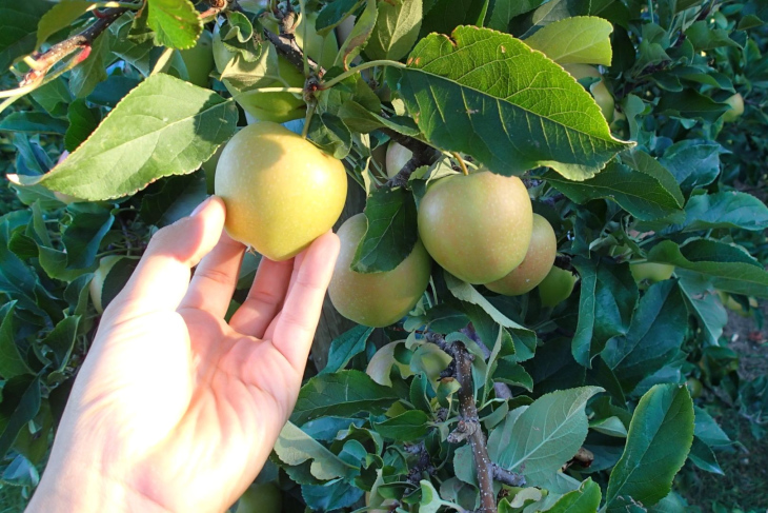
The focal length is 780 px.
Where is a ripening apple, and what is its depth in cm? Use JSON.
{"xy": [278, 190], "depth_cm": 36.3}
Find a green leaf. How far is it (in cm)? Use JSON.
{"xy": [503, 104], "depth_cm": 33.4}
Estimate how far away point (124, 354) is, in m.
0.391
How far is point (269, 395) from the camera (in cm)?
43.7
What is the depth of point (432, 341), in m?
0.491
